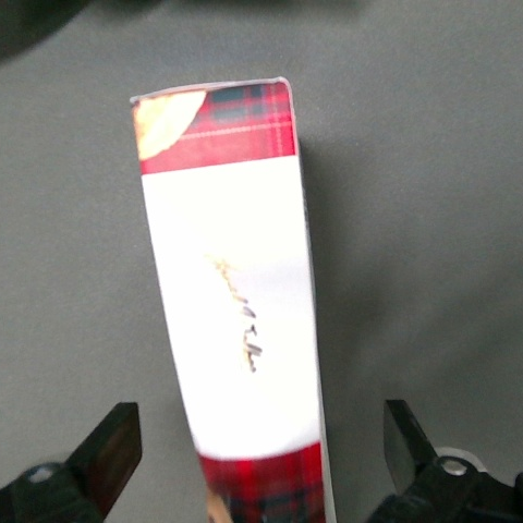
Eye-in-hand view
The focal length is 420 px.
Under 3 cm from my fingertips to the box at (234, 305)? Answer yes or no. No.
